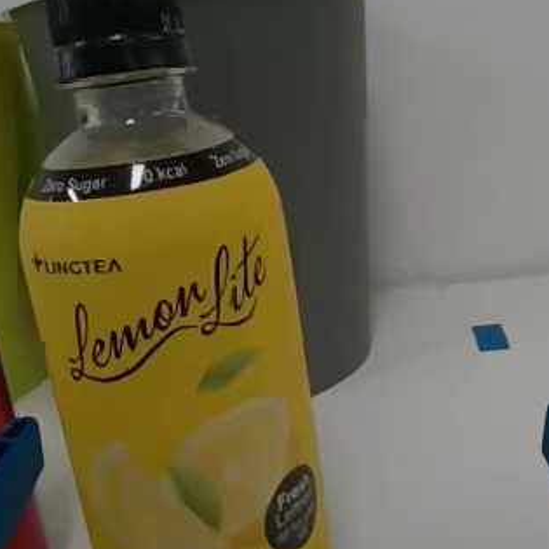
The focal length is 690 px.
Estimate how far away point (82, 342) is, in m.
0.14
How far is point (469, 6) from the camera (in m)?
0.47
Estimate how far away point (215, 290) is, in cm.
14.4
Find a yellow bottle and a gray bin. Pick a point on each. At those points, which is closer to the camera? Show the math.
Yellow bottle: pixel (161, 286), depth ~ 14.0 cm
Gray bin: pixel (288, 61), depth ~ 32.5 cm
Depths: 14.0 < 32.5
Answer: yellow bottle
